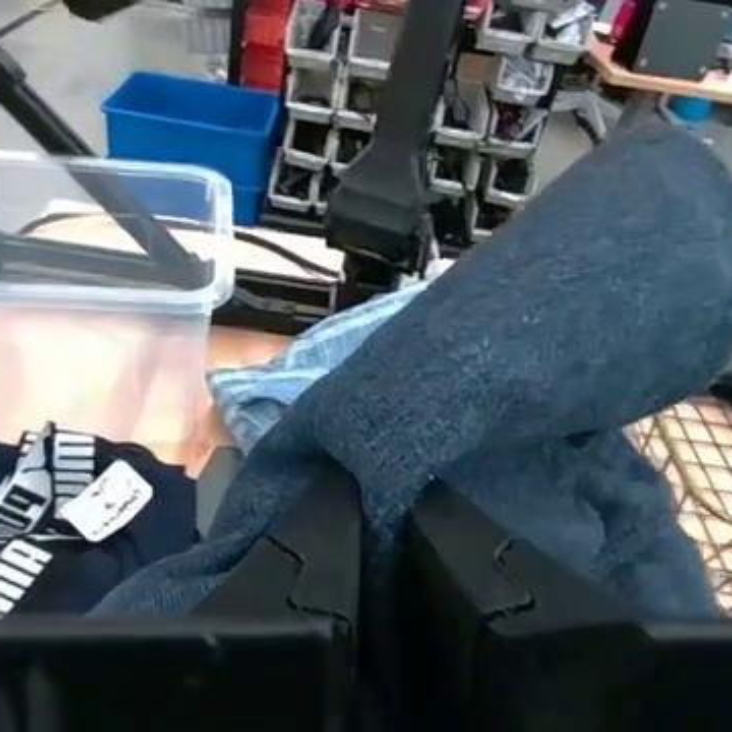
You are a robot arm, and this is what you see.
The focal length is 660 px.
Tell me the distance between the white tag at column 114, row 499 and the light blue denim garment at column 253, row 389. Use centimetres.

12.5 cm

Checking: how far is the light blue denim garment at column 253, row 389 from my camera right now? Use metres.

0.477 m

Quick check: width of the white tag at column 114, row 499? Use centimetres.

4.9 cm

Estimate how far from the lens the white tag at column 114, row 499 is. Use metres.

0.410 m

